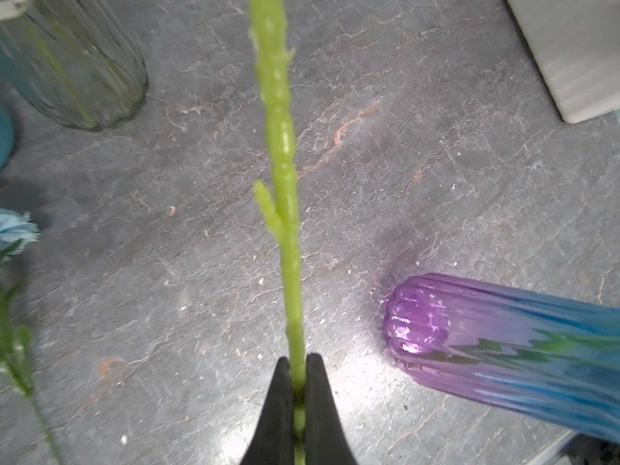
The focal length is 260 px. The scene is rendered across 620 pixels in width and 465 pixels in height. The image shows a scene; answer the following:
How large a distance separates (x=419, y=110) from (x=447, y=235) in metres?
0.163

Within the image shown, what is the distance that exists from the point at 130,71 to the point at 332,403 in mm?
287

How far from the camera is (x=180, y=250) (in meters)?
0.251

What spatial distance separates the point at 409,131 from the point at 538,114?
23.9cm

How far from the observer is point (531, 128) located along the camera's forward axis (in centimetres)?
40.8

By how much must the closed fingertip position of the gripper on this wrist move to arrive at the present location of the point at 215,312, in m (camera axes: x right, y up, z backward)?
(-0.088, -0.025, -0.154)

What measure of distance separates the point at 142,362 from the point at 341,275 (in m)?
0.205

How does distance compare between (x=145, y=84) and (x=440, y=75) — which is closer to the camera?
(x=145, y=84)

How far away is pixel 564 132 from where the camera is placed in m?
0.426

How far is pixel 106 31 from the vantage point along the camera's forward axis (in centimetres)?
18.9

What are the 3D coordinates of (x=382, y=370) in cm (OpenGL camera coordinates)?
(7.6, -13.8, -28.5)

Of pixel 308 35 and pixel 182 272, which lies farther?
pixel 308 35

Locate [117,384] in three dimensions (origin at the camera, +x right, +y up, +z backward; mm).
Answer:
(-168, -124, -221)

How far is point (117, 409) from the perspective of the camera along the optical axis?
21.8cm

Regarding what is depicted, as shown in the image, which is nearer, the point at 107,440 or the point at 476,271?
the point at 107,440

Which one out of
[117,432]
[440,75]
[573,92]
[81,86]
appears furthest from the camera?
[573,92]

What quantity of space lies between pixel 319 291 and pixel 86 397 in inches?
8.74

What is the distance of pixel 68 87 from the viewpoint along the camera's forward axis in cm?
18.9

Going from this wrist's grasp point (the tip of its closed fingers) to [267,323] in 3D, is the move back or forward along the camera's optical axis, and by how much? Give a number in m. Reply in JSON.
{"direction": "forward", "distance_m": 0.165}

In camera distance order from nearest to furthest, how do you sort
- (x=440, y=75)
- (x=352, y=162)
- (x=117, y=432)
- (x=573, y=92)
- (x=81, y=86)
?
(x=81, y=86)
(x=117, y=432)
(x=352, y=162)
(x=440, y=75)
(x=573, y=92)

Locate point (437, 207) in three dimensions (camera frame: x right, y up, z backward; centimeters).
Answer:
(16.1, 3.1, -33.9)

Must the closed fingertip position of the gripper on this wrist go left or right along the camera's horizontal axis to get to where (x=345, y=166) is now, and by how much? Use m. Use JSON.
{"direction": "right", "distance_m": 0.047}

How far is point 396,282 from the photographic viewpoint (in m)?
0.307

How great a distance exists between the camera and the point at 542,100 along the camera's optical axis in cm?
42.6

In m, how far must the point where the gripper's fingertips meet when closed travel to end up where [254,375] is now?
0.181

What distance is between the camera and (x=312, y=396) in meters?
0.074

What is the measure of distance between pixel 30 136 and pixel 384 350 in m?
0.405
